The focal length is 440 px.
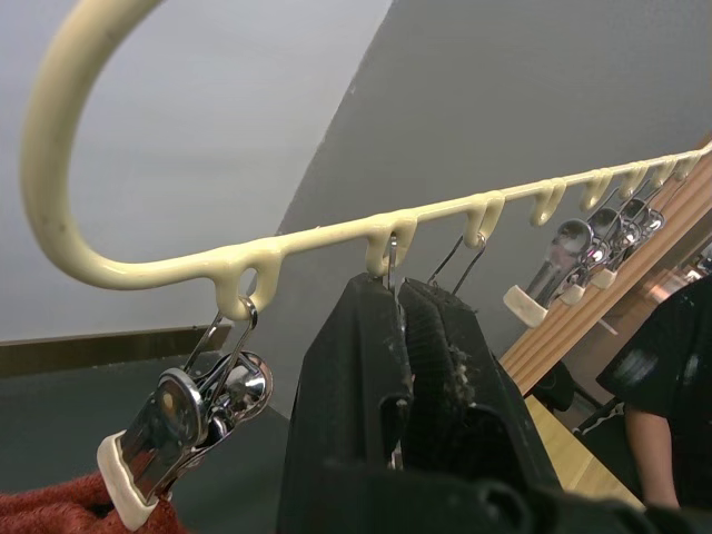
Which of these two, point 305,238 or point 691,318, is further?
point 691,318

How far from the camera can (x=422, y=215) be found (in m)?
0.104

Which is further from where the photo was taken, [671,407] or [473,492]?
[671,407]

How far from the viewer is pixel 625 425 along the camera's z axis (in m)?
0.918

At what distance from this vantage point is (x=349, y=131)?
2.842 feet

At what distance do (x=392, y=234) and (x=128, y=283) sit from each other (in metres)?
0.054

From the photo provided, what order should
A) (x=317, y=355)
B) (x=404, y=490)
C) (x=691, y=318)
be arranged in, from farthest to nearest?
(x=691, y=318)
(x=317, y=355)
(x=404, y=490)

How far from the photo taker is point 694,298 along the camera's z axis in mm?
858

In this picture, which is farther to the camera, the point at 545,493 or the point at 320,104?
the point at 320,104

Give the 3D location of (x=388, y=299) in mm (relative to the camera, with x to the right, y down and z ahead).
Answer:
(6, 6, 80)

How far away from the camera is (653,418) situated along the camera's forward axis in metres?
0.880

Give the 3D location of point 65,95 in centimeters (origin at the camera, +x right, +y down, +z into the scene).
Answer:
(-4.1, -2.5, 6.2)

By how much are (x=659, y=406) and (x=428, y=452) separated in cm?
104.1

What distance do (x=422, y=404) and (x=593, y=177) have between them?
125 millimetres

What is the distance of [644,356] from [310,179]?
795mm

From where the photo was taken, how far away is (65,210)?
0.223 ft

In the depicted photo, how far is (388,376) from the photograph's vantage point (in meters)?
0.064

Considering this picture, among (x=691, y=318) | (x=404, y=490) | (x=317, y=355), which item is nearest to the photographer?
(x=404, y=490)

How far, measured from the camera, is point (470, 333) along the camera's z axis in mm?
75

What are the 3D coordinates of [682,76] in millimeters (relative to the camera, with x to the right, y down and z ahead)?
(384, -225, 508)

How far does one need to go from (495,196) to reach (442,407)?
0.074 meters

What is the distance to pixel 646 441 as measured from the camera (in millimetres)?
870

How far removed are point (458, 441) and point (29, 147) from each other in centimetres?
7.5
